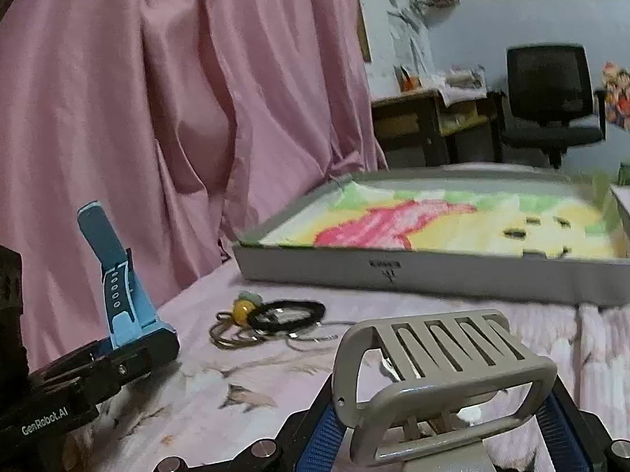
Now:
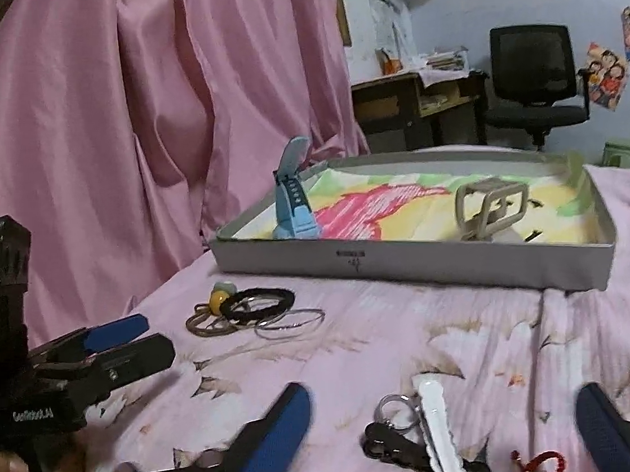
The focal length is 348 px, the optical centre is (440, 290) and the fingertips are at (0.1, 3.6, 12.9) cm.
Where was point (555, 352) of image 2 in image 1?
[598, 369]
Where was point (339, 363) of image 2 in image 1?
[379, 375]
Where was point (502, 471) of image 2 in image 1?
out of view
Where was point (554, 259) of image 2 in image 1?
[588, 275]
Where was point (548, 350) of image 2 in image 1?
[590, 367]
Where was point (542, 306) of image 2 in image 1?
[581, 322]
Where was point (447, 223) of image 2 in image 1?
[478, 239]
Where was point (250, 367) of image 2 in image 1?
[283, 379]
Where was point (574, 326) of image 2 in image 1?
[613, 343]
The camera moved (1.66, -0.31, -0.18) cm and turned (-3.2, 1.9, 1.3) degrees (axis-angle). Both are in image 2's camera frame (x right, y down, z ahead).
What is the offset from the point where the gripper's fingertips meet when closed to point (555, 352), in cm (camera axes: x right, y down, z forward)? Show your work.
Same point in image 1: (598, 369)
Lens distortion: too large to triangulate
Depth: about 16.5 cm
Right of the camera: about 5.7 cm
Down from the camera: about 3.1 cm
From the fingertips = (right, down, depth) - fingertips = (5.7, 3.1, 16.5) - (0.1, 3.6, 12.9) = (5.6, -0.5, 3.6) cm
Between the fingers? no
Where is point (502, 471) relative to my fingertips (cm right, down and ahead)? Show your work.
Same point in image 1: out of view, so can't triangulate
Depth: about 12.4 cm
Right of the camera: about 2.5 cm
Down from the camera: about 7.2 cm
From the fingertips = (right, down, depth) - fingertips = (2.5, 7.2, 12.4) - (0.1, 3.6, 12.9) = (2.4, 3.6, -0.5) cm
Between the fingers? no
